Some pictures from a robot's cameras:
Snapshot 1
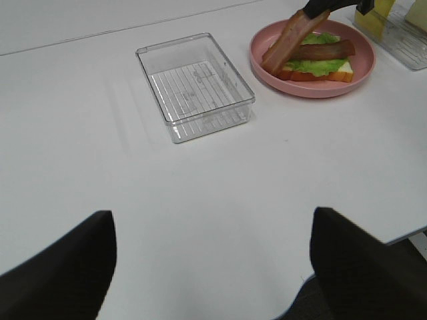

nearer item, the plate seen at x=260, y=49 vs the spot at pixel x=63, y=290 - the spot at pixel x=63, y=290
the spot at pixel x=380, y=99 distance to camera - 526 mm
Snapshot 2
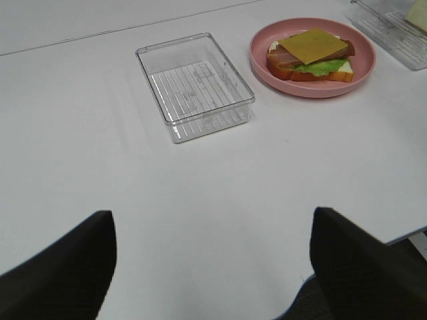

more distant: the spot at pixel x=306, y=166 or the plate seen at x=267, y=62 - the plate seen at x=267, y=62
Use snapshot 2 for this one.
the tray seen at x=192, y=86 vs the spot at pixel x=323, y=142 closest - the spot at pixel x=323, y=142
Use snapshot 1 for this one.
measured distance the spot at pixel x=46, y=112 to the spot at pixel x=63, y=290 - 506 mm
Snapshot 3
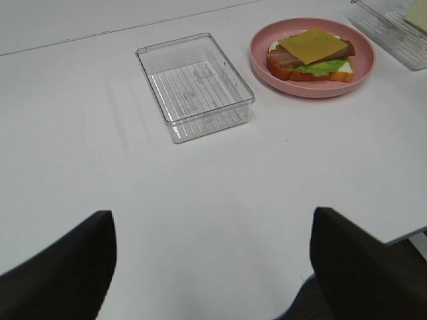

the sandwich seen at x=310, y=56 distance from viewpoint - 539 mm
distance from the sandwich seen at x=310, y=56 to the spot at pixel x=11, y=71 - 523 mm
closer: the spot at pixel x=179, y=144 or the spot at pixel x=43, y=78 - the spot at pixel x=179, y=144
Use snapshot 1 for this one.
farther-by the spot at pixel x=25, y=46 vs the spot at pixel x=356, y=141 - 181 mm
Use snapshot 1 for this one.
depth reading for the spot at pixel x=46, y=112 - 525 mm
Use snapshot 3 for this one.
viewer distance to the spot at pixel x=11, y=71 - 597 mm
